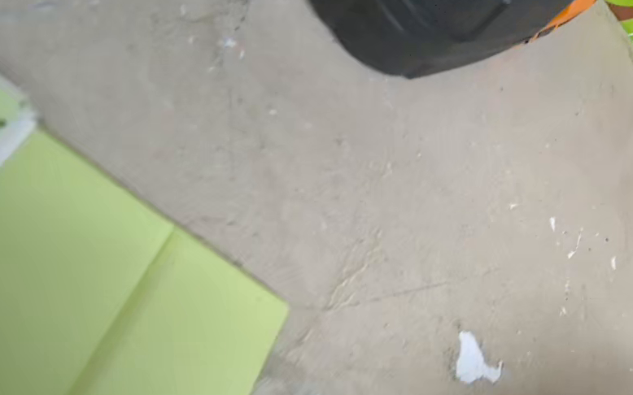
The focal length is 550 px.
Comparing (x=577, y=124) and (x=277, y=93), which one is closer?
(x=277, y=93)

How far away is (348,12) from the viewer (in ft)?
0.688

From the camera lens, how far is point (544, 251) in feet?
0.828

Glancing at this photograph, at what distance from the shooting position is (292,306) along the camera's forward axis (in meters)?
0.161

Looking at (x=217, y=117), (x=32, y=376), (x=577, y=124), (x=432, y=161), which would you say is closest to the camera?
(x=32, y=376)

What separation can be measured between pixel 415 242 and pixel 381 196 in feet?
0.065

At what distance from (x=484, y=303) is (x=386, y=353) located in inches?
2.30

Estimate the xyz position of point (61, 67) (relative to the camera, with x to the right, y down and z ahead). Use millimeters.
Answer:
(-55, -25, 153)

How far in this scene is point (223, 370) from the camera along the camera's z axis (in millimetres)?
136

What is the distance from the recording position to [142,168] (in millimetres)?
153

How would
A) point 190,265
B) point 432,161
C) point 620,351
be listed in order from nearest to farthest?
point 190,265
point 432,161
point 620,351

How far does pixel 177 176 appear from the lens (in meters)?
0.158

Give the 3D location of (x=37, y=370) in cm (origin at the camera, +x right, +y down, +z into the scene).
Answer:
(-5.0, 3.1, 11.5)

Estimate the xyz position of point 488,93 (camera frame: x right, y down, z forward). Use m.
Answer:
(0.083, -0.047, 0.262)

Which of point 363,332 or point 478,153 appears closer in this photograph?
point 363,332

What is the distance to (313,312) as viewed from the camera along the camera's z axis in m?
0.164

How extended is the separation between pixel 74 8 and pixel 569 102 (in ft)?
0.889

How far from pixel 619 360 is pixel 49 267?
10.58 inches

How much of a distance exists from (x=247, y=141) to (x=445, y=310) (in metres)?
0.087

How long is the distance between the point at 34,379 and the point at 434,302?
123 millimetres

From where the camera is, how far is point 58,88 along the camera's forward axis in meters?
0.150

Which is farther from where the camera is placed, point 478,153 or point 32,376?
point 478,153

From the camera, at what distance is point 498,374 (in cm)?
20.3
